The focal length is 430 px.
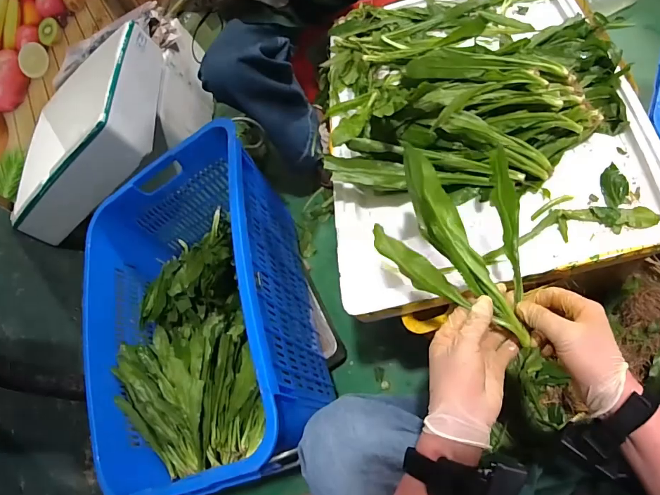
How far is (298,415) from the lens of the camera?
0.573 m

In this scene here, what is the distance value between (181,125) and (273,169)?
0.320m

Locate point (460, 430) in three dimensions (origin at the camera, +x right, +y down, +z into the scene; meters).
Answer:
(0.103, 0.151, 0.322)

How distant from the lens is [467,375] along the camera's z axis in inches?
13.34

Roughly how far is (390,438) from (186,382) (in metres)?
0.420

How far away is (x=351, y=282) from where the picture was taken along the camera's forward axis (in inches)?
21.35

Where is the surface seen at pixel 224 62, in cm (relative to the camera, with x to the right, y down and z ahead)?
(-21.1, -33.1, 72.5)

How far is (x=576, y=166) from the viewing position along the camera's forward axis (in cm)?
50.0

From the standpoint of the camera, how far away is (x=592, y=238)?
0.455 m

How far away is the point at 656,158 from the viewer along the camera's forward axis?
0.428m

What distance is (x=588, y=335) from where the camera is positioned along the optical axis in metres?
0.322

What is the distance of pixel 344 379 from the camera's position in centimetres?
88.0

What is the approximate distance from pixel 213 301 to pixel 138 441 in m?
0.305

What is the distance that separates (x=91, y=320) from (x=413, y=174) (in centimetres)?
70.0

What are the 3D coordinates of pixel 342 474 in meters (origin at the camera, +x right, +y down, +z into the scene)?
(0.001, 0.208, 0.367)

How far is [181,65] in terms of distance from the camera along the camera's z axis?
4.218 ft
